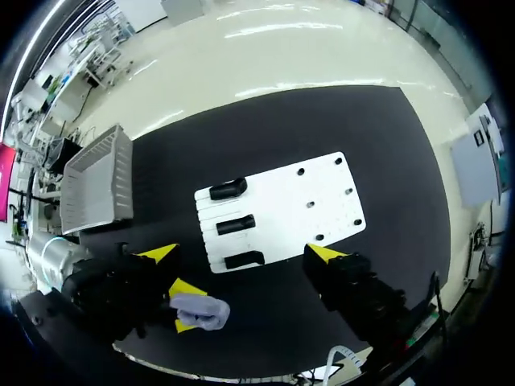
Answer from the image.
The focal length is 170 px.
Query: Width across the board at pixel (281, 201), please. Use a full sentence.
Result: The real-world width of the board at pixel (281, 201) is close to 15.9 cm.
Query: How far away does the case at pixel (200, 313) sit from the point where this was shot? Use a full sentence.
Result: As far as I can tell, the case at pixel (200, 313) is 10.8 cm from the camera.
